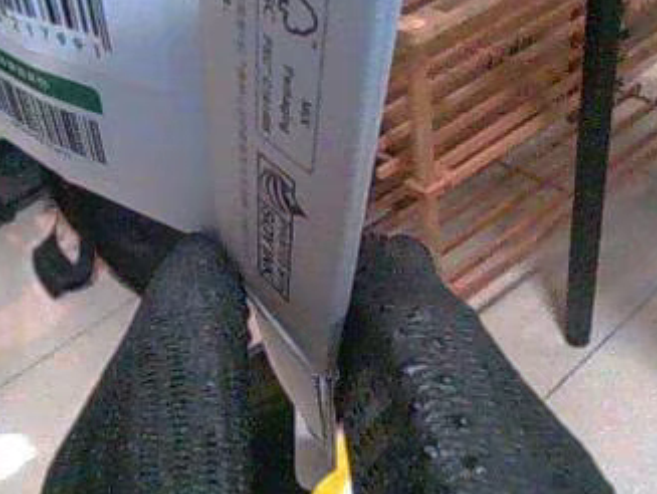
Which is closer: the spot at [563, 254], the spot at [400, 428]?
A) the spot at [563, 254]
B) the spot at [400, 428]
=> B
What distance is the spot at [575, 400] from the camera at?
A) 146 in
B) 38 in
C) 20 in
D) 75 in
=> B
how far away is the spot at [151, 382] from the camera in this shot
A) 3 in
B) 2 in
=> A
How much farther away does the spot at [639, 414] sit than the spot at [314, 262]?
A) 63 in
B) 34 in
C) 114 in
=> B
